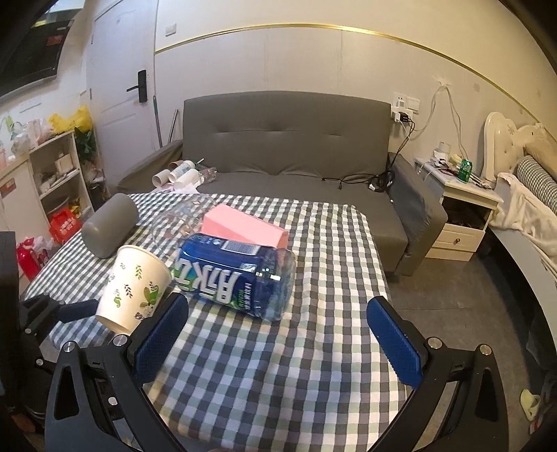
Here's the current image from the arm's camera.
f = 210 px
- Let me check the distance from the surface at (191,122) to the surface at (223,342). (in inches)
- Straight line: 49.0 in.
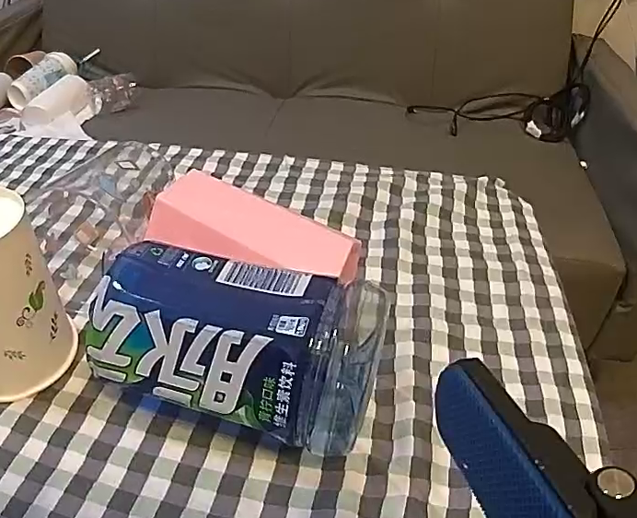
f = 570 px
- Let me check the distance from the surface at (598,93) to the surface at (12,375). (in inches)
- Straight line: 39.7 in.
